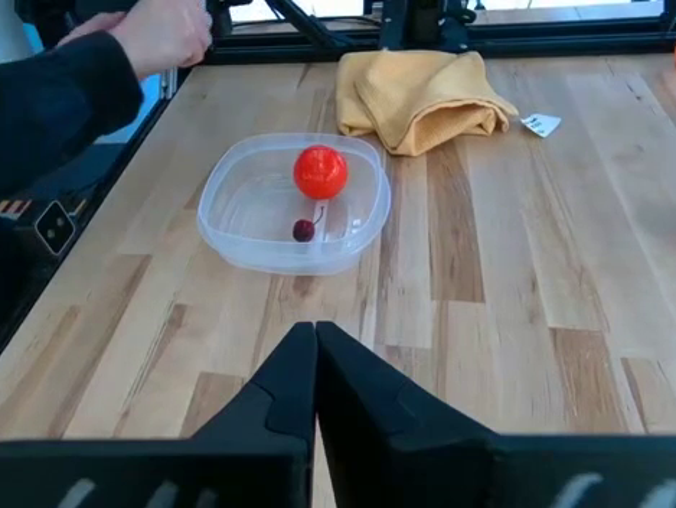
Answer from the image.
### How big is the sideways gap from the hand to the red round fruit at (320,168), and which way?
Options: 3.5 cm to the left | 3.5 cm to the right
3.5 cm to the right

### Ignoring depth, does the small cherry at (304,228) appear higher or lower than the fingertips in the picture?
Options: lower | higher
higher

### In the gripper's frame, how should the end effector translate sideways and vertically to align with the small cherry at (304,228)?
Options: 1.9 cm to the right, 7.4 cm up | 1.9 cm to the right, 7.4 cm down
1.9 cm to the right, 7.4 cm down

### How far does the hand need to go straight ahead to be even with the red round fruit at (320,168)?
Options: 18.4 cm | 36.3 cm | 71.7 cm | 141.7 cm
36.3 cm

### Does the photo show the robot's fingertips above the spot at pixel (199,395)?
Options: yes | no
yes

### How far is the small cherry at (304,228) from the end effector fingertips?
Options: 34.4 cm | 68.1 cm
34.4 cm

